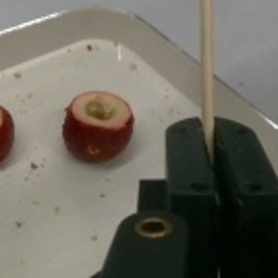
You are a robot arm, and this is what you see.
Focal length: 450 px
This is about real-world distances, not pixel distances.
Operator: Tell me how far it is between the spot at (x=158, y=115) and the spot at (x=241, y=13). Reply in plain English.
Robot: The distance of the spot at (x=158, y=115) from the spot at (x=241, y=13) is about 5.1 inches.
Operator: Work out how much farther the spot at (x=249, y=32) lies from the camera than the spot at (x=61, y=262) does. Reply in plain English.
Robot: Compared with the spot at (x=61, y=262), the spot at (x=249, y=32) is farther from the lens by 5.1 inches.
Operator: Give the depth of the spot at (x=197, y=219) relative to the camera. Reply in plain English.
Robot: The image puts the spot at (x=197, y=219) at a depth of 2.8 inches.
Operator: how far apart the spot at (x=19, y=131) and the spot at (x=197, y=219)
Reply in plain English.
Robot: A string stretched from the spot at (x=19, y=131) to the spot at (x=197, y=219) would measure 5.8 inches.
